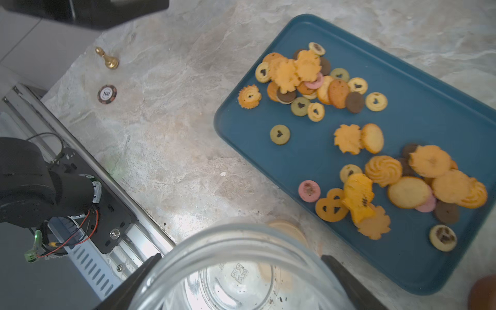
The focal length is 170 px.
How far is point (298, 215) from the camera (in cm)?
26.4
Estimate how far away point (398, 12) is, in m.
0.306
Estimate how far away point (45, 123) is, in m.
0.361
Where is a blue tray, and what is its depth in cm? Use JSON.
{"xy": [431, 114], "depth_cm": 26.4}
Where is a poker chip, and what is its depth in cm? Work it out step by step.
Location: (107, 93)
Opposite edges: (107, 84), (107, 103)
Size in the image = 103 - 84 = 19 px
True size ~ 4.0 cm
Distance from the camera = focal length * true size / size in the image = 170 * 4.0 / 19 = 35.8 cm
